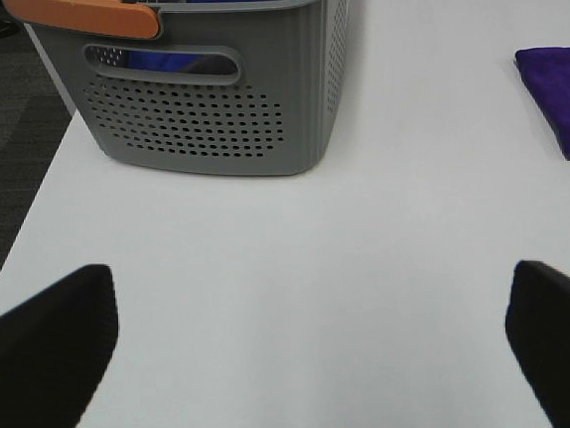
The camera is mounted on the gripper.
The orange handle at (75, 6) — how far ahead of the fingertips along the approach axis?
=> 240 mm.
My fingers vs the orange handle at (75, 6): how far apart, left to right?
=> Left: 151 mm.
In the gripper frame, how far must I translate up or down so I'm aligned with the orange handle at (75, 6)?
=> Up: 56 mm.
